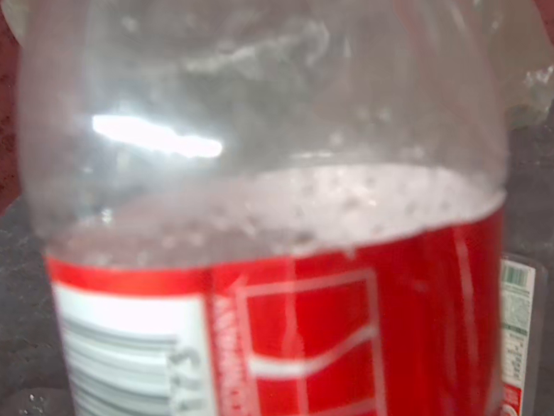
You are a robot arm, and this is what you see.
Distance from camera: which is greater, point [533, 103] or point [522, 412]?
point [522, 412]
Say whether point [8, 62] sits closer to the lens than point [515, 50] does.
No.
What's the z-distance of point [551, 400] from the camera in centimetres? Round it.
32
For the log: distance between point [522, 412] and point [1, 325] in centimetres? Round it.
54
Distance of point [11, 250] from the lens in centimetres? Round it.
65
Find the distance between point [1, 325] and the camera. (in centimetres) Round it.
56
